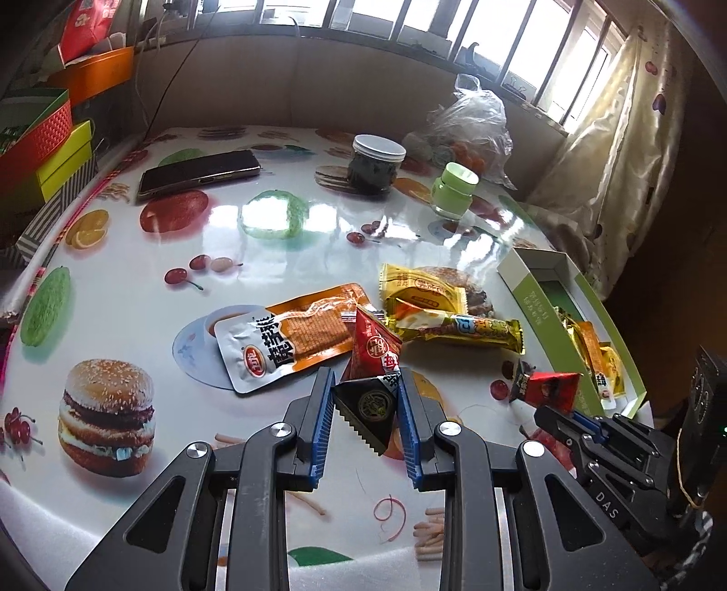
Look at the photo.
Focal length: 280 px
Tell me which of the fruit-print table at pixel column 136, row 299 and the phone at pixel column 199, row 172 is more distant from the lens.
A: the phone B: the fruit-print table
Answer: A
How far does the point at column 515, row 173 lie from the point of view of this shot?
A: 40.4 cm B: 64.9 cm
Answer: B
What's the camera depth reading for the point at column 548, row 418?
A: 11.1 cm B: 15.8 cm C: 31.8 cm D: 22.4 cm
Answer: B
is the point at column 465, row 97 closer than 17 cm to the camera
A: Yes B: No
Answer: B
Figure out whether the point at column 557, row 267 or the point at column 337, row 90 is nearer the camera.
A: the point at column 557, row 267 B: the point at column 337, row 90
Answer: A
